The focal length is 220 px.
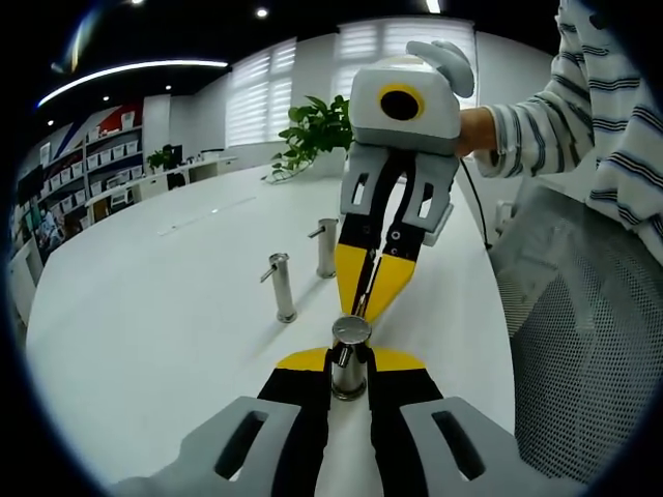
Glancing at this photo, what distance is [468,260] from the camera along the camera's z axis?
0.305m

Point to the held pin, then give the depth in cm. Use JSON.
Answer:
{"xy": [351, 357], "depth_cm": 10.9}

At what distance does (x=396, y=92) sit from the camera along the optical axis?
3.87 inches

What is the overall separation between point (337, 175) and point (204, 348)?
85.0 cm

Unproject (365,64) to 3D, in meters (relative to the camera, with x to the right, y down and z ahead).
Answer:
(0.220, -2.241, 1.884)

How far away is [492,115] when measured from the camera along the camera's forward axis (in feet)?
0.515

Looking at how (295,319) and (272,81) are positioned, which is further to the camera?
(272,81)

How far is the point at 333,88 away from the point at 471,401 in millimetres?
3013

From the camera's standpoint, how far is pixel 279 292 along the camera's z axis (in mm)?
172

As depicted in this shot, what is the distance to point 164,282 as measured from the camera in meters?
0.210

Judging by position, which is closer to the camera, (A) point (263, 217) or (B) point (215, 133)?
(A) point (263, 217)

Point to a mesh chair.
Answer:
(580, 353)

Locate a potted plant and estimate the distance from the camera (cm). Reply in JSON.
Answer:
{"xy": [316, 124], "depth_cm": 73.8}

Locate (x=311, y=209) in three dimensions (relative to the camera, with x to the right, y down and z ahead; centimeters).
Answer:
(-7.7, -9.6, 47.2)

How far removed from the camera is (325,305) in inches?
8.23

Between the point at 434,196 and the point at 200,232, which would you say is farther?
the point at 200,232

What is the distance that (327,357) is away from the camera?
96 millimetres

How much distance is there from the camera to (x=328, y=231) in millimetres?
226

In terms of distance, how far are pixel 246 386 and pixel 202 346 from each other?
5.8 centimetres

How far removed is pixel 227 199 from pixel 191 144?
5279mm
